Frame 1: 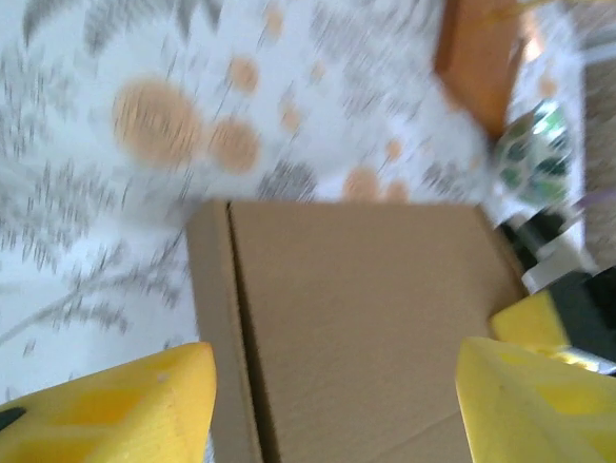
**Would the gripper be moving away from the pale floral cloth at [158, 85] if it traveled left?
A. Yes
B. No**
B. No

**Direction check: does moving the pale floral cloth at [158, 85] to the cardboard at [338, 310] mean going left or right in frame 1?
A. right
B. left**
A. right

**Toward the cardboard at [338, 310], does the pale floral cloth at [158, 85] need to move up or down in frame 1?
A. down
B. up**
A. down

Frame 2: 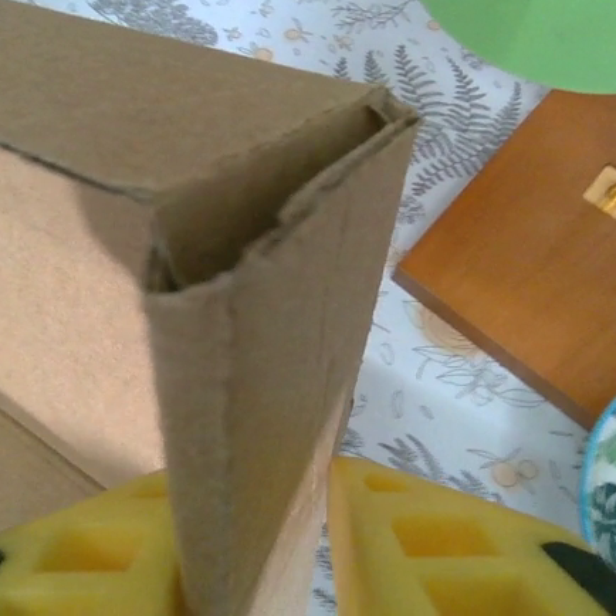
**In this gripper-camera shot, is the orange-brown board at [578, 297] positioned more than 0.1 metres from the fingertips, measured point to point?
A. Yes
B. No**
A. Yes

